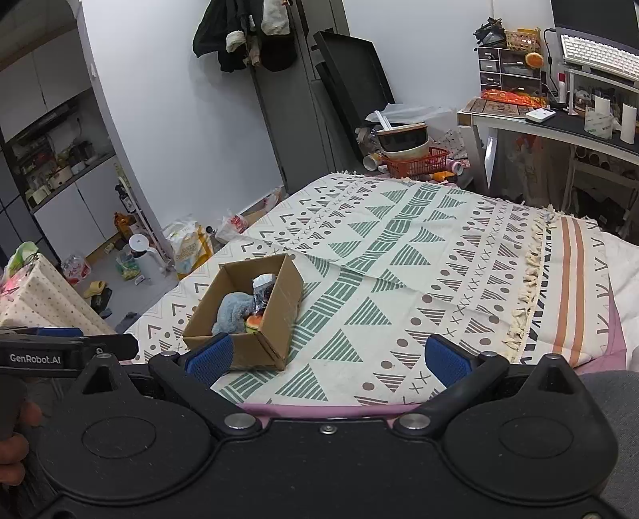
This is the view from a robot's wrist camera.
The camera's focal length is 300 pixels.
measured depth of the surface at (327, 259)	65 cm.
depth reading for the surface at (299, 463)	5 cm.
measured distance the surface at (327, 259) to the surface at (381, 242)	13 cm.
the surface at (381, 242) distance to camera	66 cm.
distance from camera to the surface at (96, 256)	206 cm.
depth reading for the surface at (127, 352)	17 cm.
the surface at (488, 280) distance from viewpoint	50 cm.
